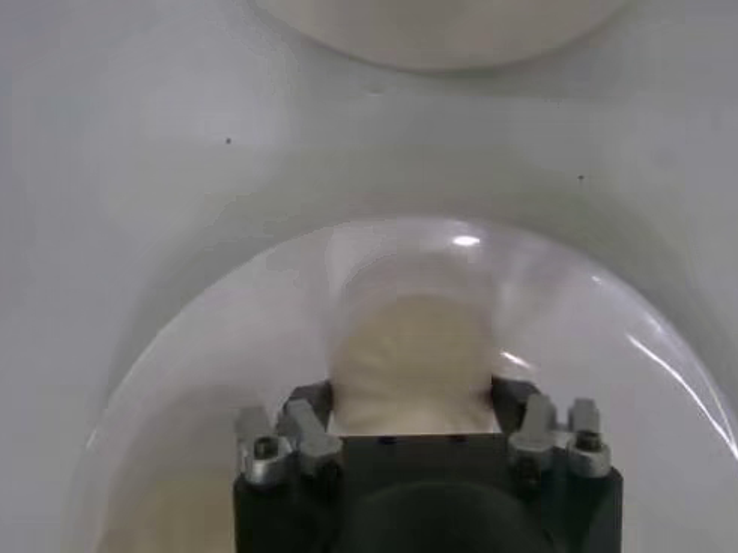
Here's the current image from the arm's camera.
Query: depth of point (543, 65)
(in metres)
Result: 0.269 m.
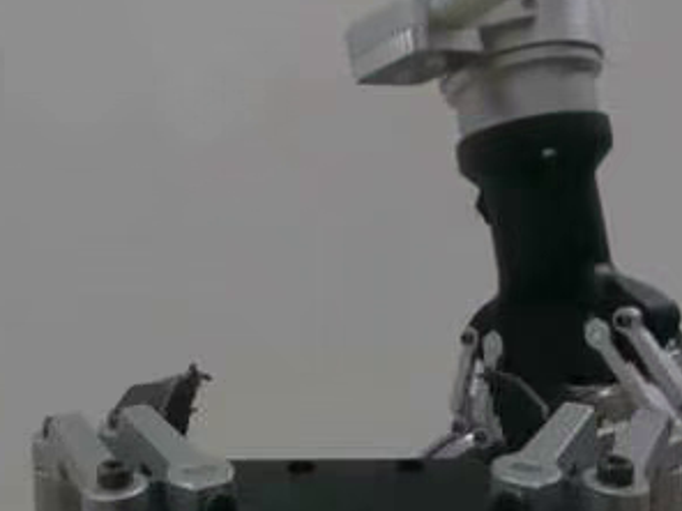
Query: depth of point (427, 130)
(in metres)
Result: 0.693 m.
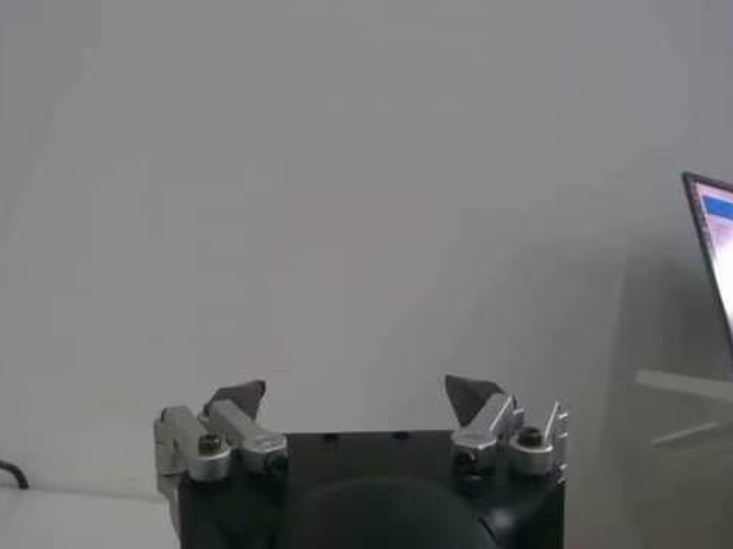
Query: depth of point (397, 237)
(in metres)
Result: 0.581 m.
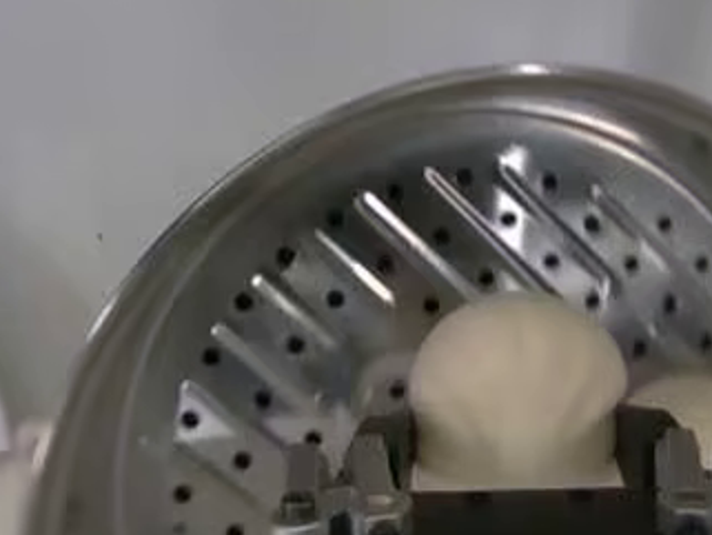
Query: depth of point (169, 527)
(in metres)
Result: 0.287 m.
